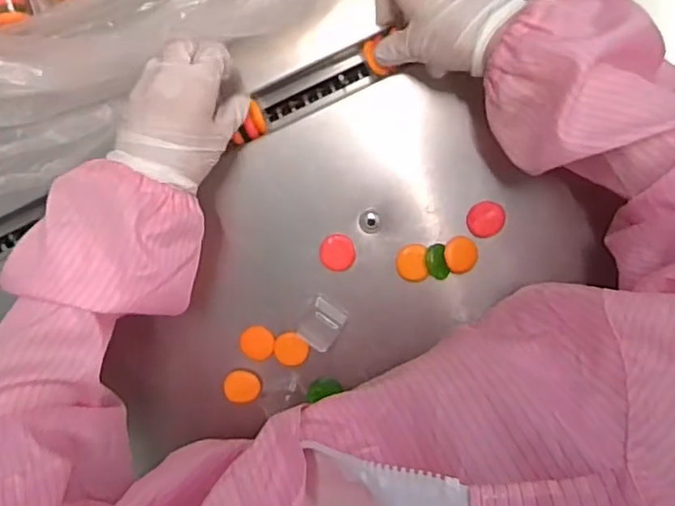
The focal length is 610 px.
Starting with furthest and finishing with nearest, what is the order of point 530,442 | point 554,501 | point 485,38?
point 485,38, point 530,442, point 554,501

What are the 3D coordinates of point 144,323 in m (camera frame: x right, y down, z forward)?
(-0.162, 0.060, 0.508)

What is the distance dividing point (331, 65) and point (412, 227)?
0.147m

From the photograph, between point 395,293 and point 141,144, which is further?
point 395,293

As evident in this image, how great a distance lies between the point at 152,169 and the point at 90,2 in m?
0.175

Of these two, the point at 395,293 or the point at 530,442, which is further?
the point at 395,293

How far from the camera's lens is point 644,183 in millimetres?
367

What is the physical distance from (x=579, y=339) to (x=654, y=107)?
0.474ft

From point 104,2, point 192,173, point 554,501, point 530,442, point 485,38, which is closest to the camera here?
point 554,501

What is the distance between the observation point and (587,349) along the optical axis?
0.335m

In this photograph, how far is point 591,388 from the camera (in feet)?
1.021

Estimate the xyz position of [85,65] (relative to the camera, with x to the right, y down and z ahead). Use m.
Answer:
(-0.194, -0.145, 0.467)

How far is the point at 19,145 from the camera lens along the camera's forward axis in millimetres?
473

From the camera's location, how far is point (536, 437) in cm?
27.8

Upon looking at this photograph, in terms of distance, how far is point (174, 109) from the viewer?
0.398 meters

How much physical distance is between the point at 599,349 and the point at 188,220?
26.6 cm

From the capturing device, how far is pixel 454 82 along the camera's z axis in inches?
18.36

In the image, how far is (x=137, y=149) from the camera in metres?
0.397

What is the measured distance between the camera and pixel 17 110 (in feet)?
1.568

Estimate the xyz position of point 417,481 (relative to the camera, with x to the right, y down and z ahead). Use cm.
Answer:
(3.2, 9.1, 24.2)

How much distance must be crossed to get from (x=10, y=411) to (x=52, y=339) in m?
0.048

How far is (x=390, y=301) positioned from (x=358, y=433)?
6.89 inches

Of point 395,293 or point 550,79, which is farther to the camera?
point 395,293
